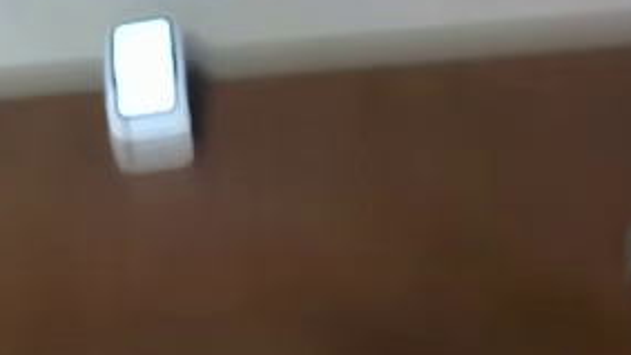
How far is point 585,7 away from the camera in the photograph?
85.3cm

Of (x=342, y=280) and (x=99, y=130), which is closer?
(x=342, y=280)

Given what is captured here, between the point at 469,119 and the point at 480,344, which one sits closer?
the point at 480,344

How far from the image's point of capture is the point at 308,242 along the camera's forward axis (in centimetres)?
69.1

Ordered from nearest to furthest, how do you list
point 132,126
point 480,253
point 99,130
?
point 480,253 → point 132,126 → point 99,130

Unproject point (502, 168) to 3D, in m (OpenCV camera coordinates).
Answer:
(0.170, -0.007, 0.737)

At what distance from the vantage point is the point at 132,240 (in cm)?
70.6

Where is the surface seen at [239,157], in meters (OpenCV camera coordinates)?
(-0.082, -0.021, 0.773)

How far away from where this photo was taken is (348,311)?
63.6 centimetres

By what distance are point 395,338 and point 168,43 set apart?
0.392 metres

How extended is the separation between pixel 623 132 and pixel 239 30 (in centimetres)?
40.3

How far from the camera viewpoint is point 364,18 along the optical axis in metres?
0.849

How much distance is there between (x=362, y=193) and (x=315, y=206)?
47mm

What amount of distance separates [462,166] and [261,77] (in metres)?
0.256

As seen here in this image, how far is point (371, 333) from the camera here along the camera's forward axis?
62.0 cm

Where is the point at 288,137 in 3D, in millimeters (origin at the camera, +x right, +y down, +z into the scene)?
(-32, -43, 789)

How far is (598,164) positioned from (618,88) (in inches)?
4.34

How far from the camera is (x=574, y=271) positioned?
65.2cm

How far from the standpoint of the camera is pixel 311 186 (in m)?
0.738

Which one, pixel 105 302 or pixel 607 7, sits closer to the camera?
pixel 105 302

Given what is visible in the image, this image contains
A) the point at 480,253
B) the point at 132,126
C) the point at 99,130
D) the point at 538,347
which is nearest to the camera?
the point at 538,347

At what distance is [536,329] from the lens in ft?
2.024

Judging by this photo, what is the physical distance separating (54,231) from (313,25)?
0.374 m
